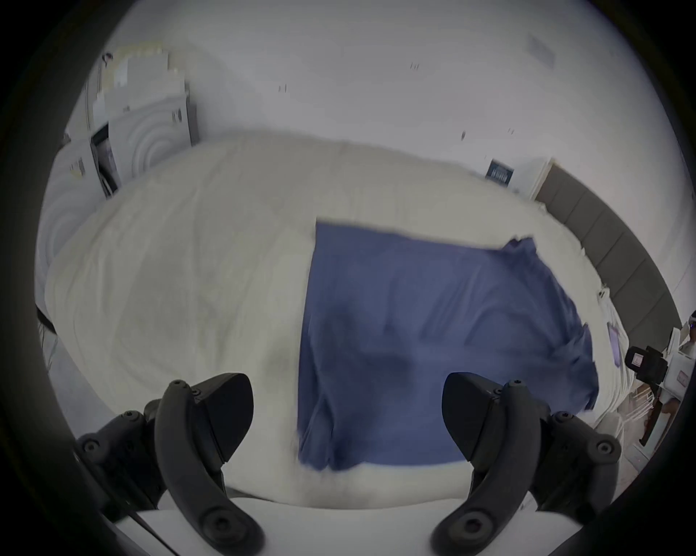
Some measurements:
- the spot at pixel <302, 381> distance from viewpoint: 7 inches
- the spot at pixel <377, 372> depth from viewpoint: 7 inches
- straight-line distance the spot at pixel <322, 272> to the spot at pixel <226, 247>: 6 inches
- the spot at pixel <322, 272> camera distance: 11 inches
- direct distance the spot at pixel <377, 372>–the spot at pixel <270, 299>: 6 inches
